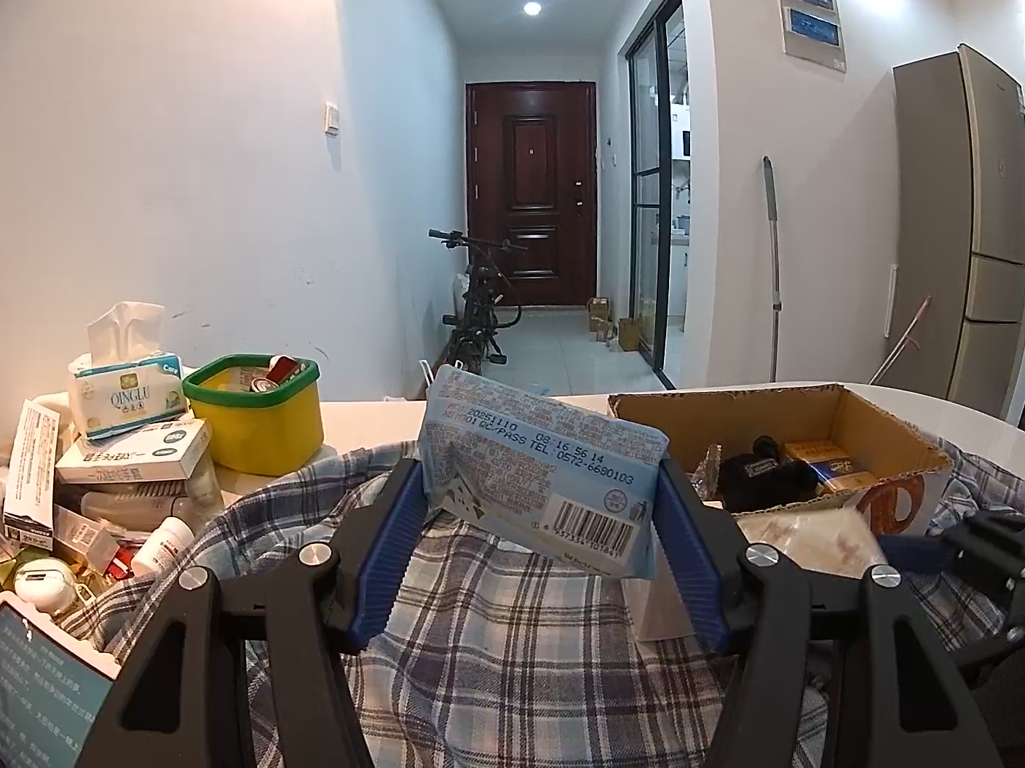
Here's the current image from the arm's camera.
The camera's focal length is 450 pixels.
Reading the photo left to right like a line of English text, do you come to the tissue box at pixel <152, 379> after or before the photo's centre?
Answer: before
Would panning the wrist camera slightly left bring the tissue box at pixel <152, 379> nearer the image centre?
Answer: yes
